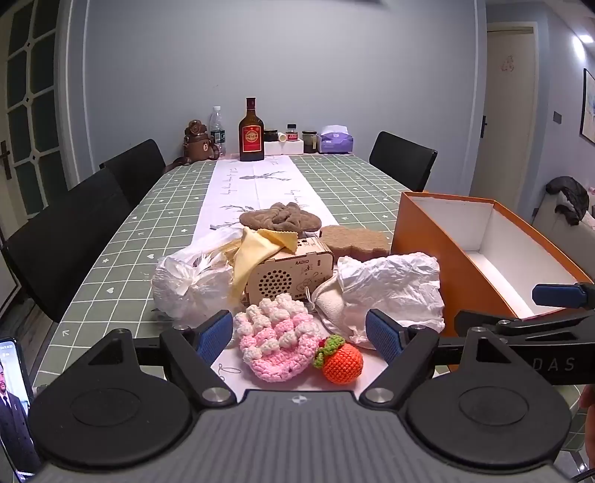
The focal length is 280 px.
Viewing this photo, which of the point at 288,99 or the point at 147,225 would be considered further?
the point at 288,99

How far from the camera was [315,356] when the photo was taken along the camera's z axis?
0.261m

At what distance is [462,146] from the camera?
1.385 metres

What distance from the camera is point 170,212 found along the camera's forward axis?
24.17 inches

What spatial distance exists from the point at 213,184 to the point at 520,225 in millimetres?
780

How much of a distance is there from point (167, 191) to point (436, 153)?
2.713 feet

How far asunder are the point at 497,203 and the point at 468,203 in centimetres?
6.8

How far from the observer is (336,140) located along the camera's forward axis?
1155 mm

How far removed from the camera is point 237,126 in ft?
3.678

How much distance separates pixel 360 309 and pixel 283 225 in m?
0.202

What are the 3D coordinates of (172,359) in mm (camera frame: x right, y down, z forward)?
(-39, 35, 75)

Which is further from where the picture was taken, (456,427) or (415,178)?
(415,178)

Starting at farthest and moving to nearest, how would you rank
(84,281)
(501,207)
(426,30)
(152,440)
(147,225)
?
(426,30) → (147,225) → (501,207) → (84,281) → (152,440)

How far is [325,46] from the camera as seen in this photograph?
39.38 inches

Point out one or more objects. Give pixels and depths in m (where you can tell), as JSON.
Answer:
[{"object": "crumpled white plastic bag", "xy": [394, 288], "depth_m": 0.295}, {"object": "orange crocheted fruit", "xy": [342, 362], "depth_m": 0.243}, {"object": "knotted clear bag", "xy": [190, 282]}, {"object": "brown sponge", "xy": [355, 242], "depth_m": 0.450}, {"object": "wooden radio", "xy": [288, 273], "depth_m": 0.341}, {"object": "yellow cloth", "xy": [257, 247], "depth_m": 0.326}]

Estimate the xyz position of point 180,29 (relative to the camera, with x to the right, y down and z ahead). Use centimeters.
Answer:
(-50.4, -93.3, 83.3)

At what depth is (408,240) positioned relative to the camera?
0.400 metres

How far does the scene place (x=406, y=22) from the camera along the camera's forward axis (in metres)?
0.963
